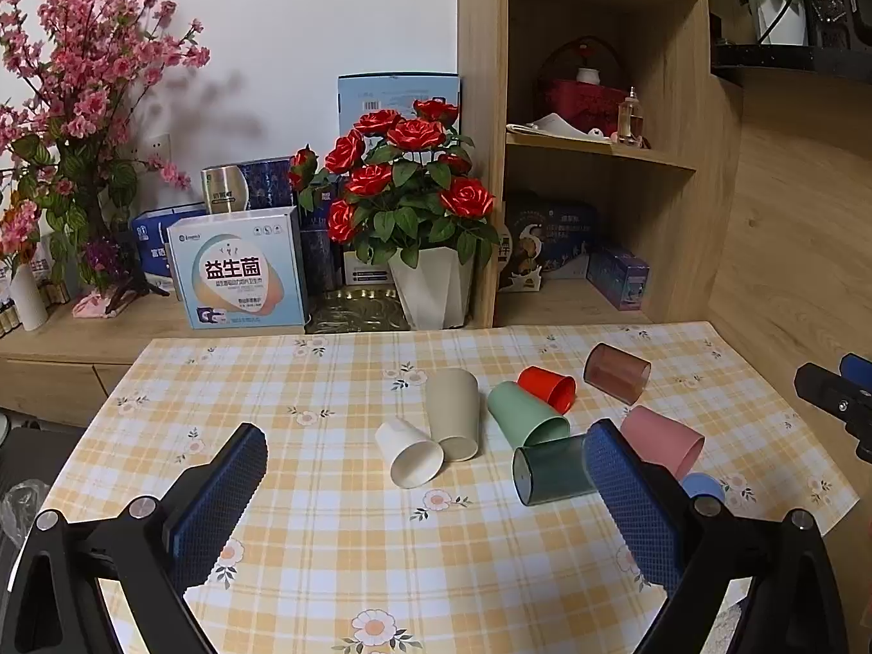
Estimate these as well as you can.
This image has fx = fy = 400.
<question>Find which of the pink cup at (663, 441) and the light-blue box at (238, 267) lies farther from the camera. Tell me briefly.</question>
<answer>The light-blue box is farther.</answer>
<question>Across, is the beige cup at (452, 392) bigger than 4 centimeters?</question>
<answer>Yes.</answer>
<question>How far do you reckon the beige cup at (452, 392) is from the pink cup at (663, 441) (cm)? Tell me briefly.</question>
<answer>About 27.3 centimeters.</answer>
